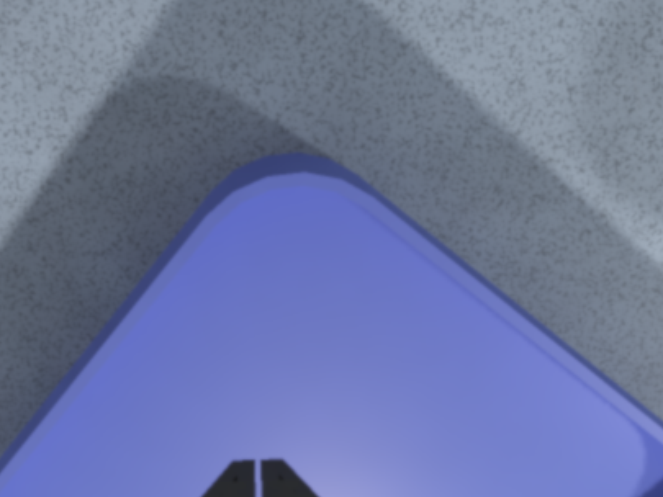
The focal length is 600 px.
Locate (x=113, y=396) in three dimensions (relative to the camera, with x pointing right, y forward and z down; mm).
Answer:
(-85, 228, 58)

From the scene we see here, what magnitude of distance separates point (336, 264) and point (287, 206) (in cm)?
2.9

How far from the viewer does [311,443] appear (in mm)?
248

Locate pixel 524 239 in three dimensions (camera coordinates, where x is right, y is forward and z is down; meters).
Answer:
(0.071, 0.230, -0.004)

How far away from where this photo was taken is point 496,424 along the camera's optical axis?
0.255 m

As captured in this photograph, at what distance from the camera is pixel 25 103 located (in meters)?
0.188

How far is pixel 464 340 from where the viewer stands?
0.239 metres

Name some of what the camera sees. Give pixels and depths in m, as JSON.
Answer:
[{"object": "tray", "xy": [354, 414], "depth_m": 0.245}]

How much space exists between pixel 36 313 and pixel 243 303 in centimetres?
7.7

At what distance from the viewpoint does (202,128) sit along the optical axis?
19.9 centimetres

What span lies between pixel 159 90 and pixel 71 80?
0.094 feet

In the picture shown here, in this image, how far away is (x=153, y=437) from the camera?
237 mm

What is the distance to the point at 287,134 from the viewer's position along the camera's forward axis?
8.02 inches

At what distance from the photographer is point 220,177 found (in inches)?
8.10
